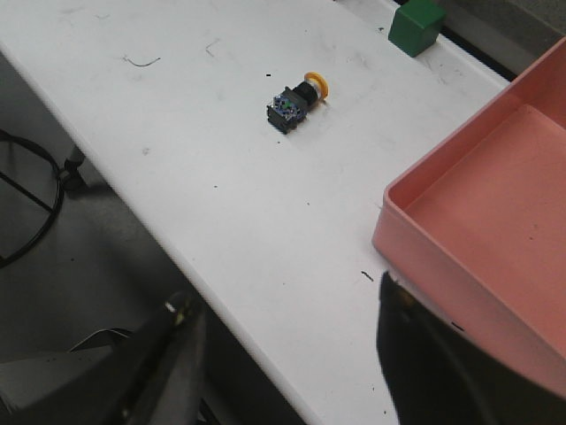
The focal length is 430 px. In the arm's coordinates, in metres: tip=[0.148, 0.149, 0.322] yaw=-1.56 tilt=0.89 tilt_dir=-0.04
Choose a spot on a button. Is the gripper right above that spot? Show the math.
Button: at (296, 98)
Going straight down, the gripper lands at: (272, 420)
Gap right in the picture ≈ 0.030 m
Gap up in the picture ≈ 0.339 m
Picture right, in the arm's axes = (cos(yaw), sin(yaw)) = (cos(-1.56), sin(-1.56)) = (0.011, -1.000)
Picture up, in the arm's axes = (-sin(yaw), cos(yaw)) = (1.000, 0.011)
Move = gap right × picture right + gap up × picture up = 0.030 × (0.011, -1.000) + 0.339 × (1.000, 0.011) = (0.339, -0.026) m
Target = tip + move = (0.148, 0.149) + (0.339, -0.026) = (0.487, 0.123) m
Distance to move = √(0.339² + (-0.026)²) = 0.340 m
Lined up (within 0.02 m)? 0.340 ≥ 0.02, so no
